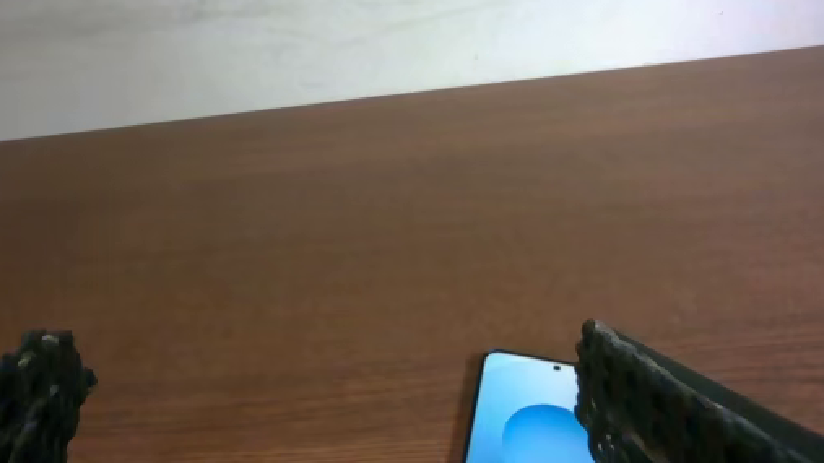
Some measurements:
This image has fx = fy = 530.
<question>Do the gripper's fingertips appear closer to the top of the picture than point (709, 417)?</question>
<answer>yes</answer>
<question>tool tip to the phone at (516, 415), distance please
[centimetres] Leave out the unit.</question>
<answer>20.5</answer>
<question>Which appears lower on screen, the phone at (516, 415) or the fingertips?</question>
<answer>the phone at (516, 415)</answer>
